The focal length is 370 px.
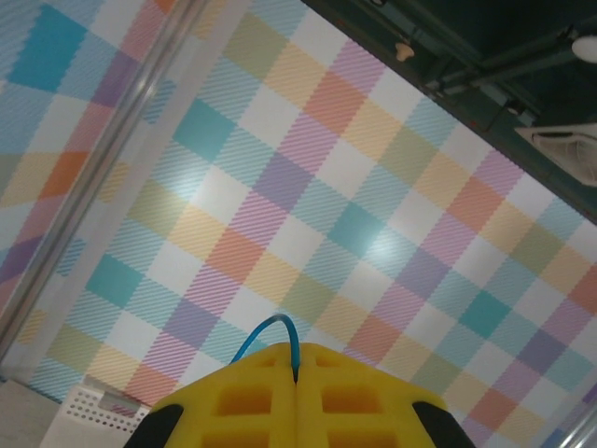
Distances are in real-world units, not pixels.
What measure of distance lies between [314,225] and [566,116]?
2938mm

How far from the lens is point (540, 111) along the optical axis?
303.5 cm

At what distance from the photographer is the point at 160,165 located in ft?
2.248

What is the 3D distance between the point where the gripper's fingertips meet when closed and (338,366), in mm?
18

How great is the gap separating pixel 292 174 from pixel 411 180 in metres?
0.236

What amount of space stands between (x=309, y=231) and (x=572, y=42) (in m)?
2.597

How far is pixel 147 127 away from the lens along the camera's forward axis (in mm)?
669

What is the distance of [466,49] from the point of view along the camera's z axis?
313.0 cm

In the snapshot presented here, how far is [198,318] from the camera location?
75.5 centimetres

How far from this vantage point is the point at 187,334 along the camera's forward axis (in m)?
0.761

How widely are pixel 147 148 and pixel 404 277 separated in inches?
22.33

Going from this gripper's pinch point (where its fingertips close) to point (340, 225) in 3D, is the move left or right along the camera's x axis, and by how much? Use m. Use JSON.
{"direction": "right", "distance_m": 0.092}

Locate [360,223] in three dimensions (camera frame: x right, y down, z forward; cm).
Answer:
(13.4, -0.3, 73.2)

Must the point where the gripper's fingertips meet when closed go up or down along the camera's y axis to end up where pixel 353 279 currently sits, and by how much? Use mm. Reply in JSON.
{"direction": "down", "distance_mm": 77}

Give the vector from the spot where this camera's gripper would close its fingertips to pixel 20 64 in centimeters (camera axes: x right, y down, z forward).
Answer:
(-28.3, -20.1, 28.2)

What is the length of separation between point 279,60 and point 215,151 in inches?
7.97

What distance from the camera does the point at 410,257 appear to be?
75.4 cm

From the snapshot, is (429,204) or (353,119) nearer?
(353,119)

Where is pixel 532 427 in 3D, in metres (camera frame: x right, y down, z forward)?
(0.570, 0.483, 0.865)

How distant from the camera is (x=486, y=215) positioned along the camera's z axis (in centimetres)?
74.4

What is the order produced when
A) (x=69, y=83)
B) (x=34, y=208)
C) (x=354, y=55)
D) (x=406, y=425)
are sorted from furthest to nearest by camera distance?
1. (x=354, y=55)
2. (x=34, y=208)
3. (x=69, y=83)
4. (x=406, y=425)

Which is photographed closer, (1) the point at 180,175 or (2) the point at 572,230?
(1) the point at 180,175

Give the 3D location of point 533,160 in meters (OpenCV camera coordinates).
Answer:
(2.061, -0.560, 3.116)

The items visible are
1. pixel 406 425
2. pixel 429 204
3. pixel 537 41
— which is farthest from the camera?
pixel 537 41

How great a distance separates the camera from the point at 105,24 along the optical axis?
0.465 meters

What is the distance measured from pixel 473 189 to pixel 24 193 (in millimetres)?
774

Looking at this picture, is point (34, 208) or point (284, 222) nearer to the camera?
point (34, 208)
